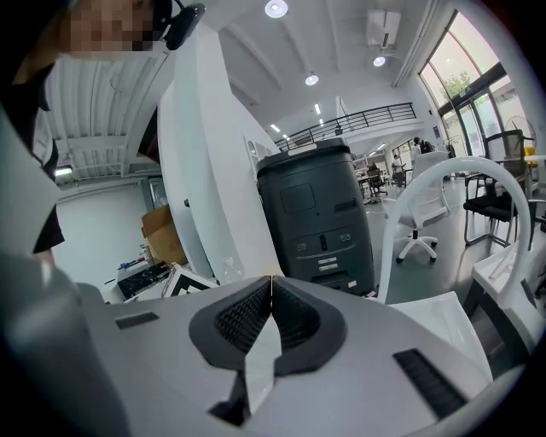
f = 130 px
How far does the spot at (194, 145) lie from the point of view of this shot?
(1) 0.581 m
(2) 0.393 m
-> 2
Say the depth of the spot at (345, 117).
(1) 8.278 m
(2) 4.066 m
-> 2
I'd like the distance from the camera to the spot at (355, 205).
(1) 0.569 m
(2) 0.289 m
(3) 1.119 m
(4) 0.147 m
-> 1
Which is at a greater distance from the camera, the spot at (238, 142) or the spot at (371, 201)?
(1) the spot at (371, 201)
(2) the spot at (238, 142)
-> 1
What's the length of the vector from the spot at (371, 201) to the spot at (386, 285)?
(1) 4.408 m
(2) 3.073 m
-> 1
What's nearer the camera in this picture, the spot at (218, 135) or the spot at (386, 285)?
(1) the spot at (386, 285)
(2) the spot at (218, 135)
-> 1
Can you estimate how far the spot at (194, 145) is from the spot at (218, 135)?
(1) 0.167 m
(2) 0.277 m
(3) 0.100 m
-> 3
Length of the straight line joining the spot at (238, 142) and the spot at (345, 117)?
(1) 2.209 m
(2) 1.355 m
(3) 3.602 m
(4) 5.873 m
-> 4
